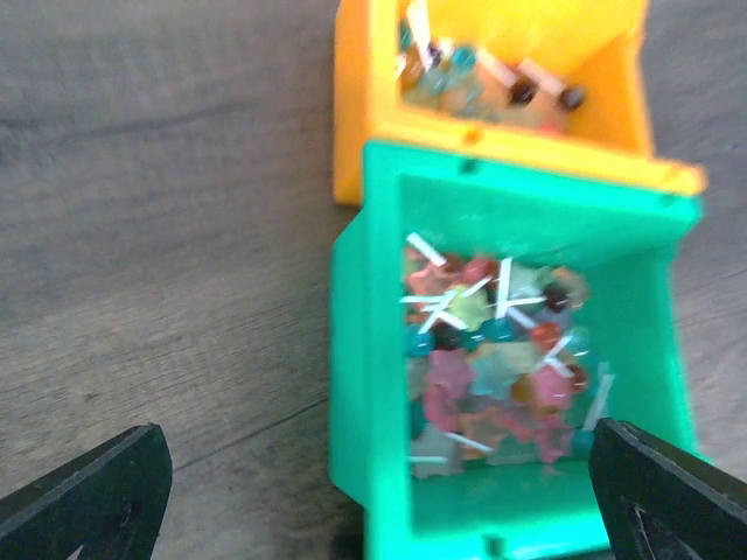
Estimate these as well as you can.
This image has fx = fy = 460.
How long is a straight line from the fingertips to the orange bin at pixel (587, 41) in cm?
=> 25.2 centimetres
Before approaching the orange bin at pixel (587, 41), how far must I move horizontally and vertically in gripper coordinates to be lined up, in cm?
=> right 11.3 centimetres, up 8.8 centimetres
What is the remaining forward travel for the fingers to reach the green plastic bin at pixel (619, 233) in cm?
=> 11.5 centimetres
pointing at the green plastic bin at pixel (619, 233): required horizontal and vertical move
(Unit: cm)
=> right 10.3 centimetres, up 0.9 centimetres
